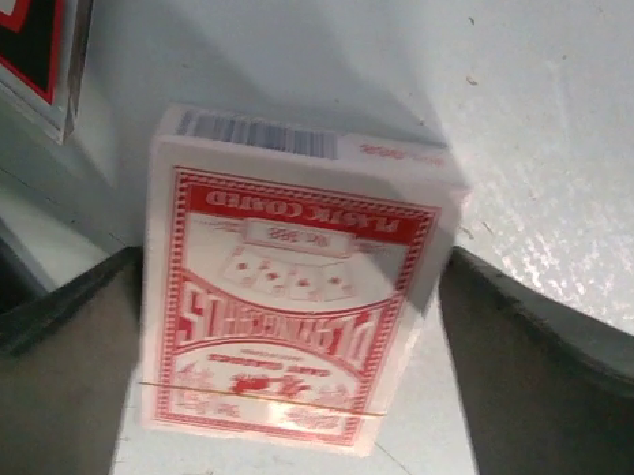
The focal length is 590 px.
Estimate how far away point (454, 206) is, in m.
0.120
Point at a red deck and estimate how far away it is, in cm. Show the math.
Pixel: (291, 315)
Edges: (145, 263), (428, 308)
Size in the image = √((428 - 145)² + (308 - 263)²) = 287 px
Real size ≈ 6.4 cm
Depth = focal length × real size / size in the image = 590 × 6.4 / 287 = 13.2 cm
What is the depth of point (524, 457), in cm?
9.4
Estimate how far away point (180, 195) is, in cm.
11.8
